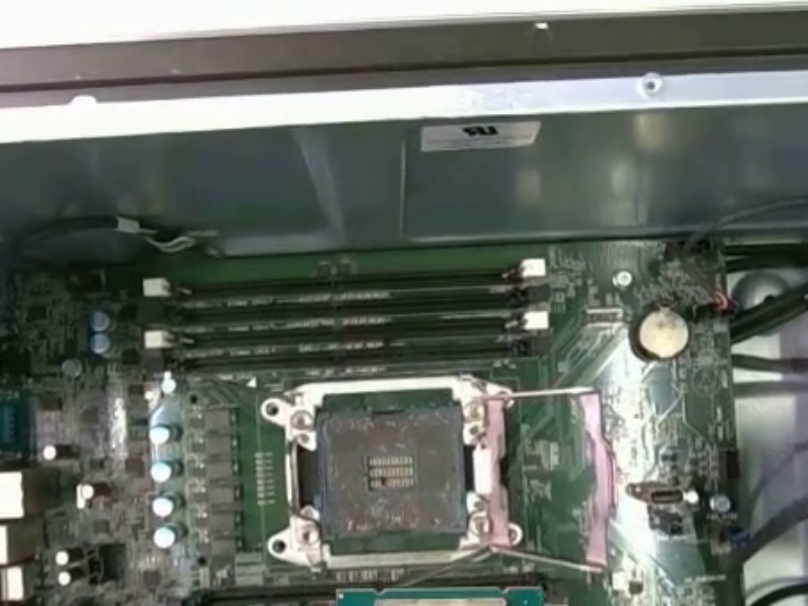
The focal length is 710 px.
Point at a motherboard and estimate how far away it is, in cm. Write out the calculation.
Pixel: (270, 435)
Edges: (44, 517), (734, 501)
Size in the image = √((734 − 44)² + (517 − 501)²) = 690 px
True size ≈ 28.2 cm
Depth = focal length × true size / size in the image = 710 × 28.2 / 690 = 29.0 cm
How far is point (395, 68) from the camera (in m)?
0.142
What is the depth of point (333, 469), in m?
0.287
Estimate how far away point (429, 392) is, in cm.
28.9
